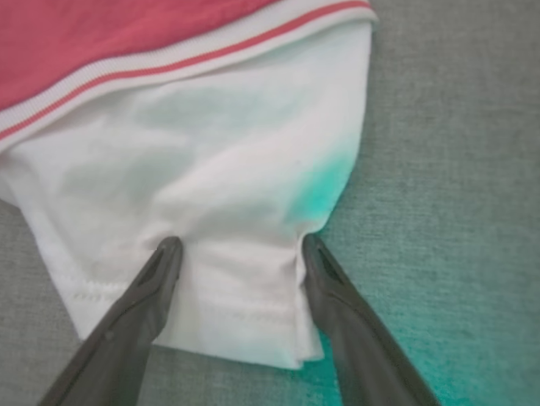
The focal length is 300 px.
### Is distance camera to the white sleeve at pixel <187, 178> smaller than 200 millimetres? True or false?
true

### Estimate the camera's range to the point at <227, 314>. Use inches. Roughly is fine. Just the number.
3

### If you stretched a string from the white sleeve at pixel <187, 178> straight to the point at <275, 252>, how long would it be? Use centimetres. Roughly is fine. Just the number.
4

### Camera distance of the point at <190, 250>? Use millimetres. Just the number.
96

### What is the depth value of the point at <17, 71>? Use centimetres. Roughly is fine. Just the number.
10

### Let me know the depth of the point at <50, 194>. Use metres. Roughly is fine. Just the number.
0.09

